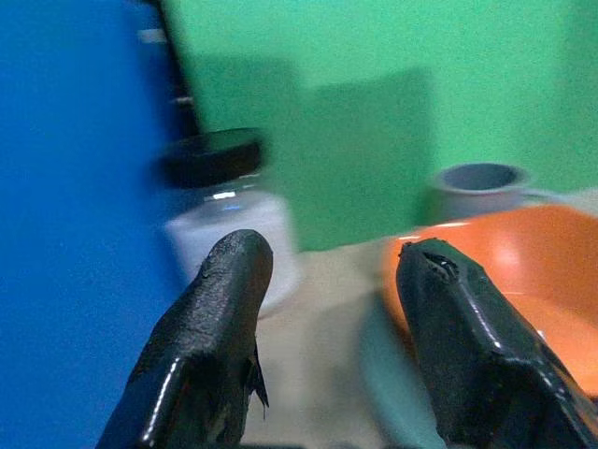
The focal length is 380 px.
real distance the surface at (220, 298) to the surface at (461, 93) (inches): 16.4
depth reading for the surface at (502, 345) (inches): 2.4
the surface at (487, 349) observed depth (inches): 2.4
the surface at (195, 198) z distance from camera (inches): 11.9
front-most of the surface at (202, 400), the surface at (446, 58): surface at (202, 400)
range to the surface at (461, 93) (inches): 16.1
